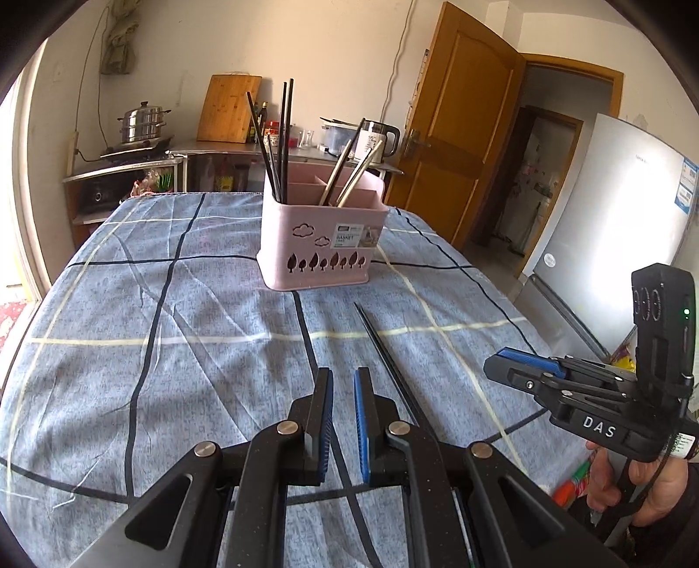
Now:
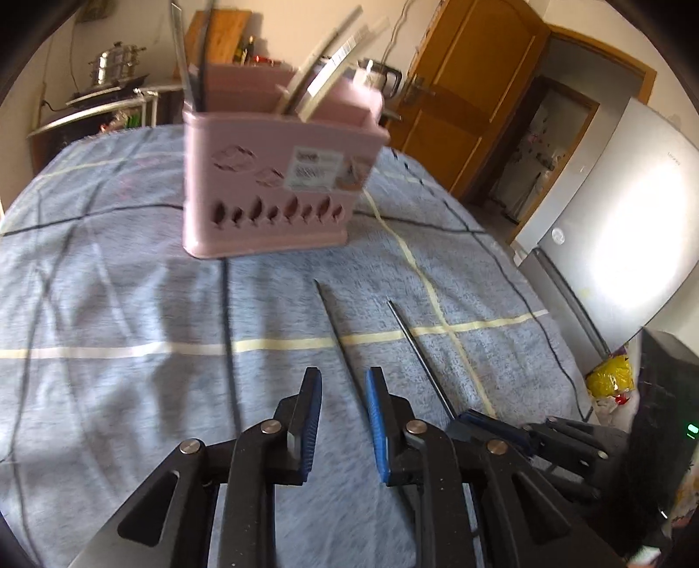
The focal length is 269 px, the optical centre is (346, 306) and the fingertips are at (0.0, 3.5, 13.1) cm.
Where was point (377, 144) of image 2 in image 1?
[382, 218]
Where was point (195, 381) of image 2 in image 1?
[288, 353]
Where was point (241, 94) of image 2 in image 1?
[301, 186]
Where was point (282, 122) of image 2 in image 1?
[329, 209]
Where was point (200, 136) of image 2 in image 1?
[284, 217]
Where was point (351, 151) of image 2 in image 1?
[368, 223]
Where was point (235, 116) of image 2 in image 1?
[304, 206]
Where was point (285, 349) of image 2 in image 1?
[338, 337]
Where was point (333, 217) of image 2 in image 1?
[359, 265]
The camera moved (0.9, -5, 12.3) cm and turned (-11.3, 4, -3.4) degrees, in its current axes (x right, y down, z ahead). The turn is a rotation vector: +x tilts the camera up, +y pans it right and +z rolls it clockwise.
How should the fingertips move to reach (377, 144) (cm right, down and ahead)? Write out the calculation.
Same point in image 1: (382, 218)
Lens distortion: too large to triangulate
Depth ≈ 17.4 cm
Right of the camera ≈ 2.3 cm
Down from the camera ≈ -12.0 cm
From the fingertips = (right, down, depth) − fingertips = (2.3, -12.0, 17.4) − (0.0, 3.5, 13.1) = (2.3, -15.5, 4.3) cm
Between the fingers? no
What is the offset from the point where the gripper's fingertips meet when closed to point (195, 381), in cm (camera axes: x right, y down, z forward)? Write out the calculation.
Same point in image 1: (288, 353)
Lens distortion: too large to triangulate
Depth ≈ 12.5 cm
Right of the camera ≈ -8.2 cm
Down from the camera ≈ 4.1 cm
From the fingertips = (right, down, depth) − fingertips = (-8.2, 4.1, 12.5) − (0.0, 3.5, 13.1) = (-8.2, 0.6, -0.6) cm
Between the fingers? no
